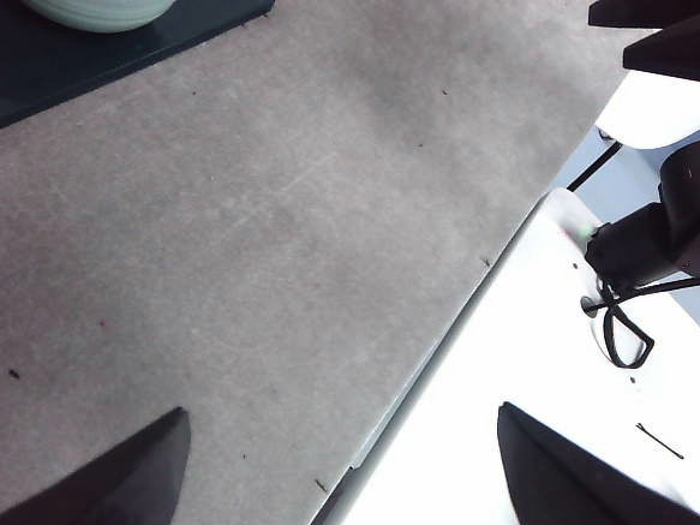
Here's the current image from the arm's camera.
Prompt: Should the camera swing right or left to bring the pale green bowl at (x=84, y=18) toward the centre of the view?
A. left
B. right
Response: A

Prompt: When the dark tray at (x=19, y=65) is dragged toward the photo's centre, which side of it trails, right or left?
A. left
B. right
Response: A

